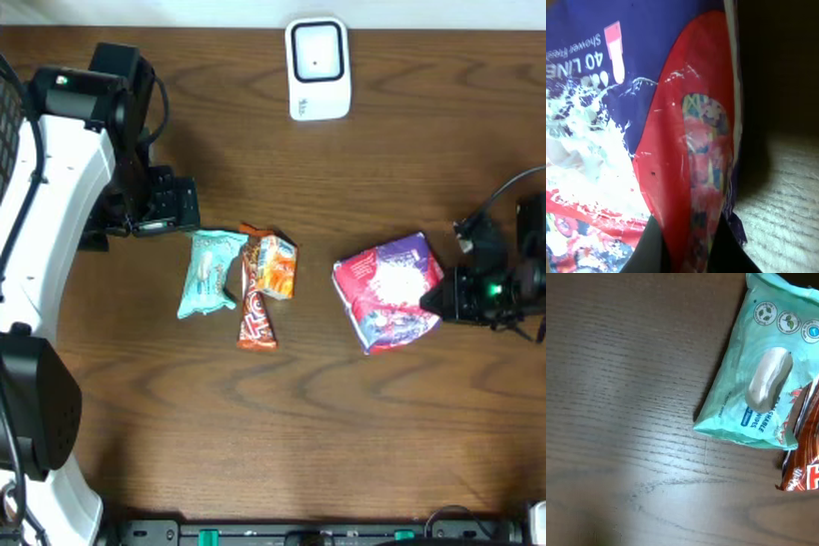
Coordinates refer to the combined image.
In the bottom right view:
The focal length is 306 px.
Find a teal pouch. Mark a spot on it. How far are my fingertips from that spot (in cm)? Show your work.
Where the fingertips would meet: pixel (683, 519), depth ≈ 9.5 cm
Teal pouch: pixel (775, 360), depth ≈ 18.9 cm
Forward = object depth - fingertip depth = 18.9 - 9.5 = 9.4 cm
Right of the fingertips ≈ 5.6 cm
Down from the fingertips ≈ -6.5 cm
Straight-line distance = √(forward² + right² + down²) = √(9.4² + 5.6² + (-6.5)²) = 12.7 cm
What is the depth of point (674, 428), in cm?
25.3
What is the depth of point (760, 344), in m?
0.189
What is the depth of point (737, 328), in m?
0.201
